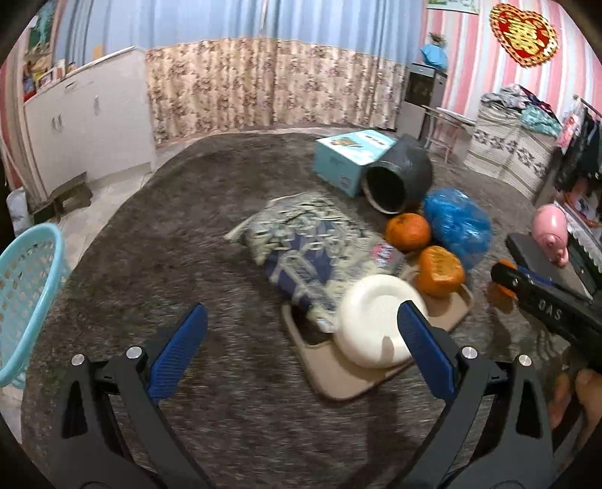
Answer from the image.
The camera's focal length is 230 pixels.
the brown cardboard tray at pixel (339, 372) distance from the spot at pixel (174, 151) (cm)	200.7
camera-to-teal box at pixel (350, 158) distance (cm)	23.3
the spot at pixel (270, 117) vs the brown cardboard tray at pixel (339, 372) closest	brown cardboard tray at pixel (339, 372)
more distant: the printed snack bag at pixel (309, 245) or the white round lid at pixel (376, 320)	printed snack bag
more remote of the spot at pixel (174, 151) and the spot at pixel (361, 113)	spot at pixel (361, 113)
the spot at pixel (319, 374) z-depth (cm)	11.4
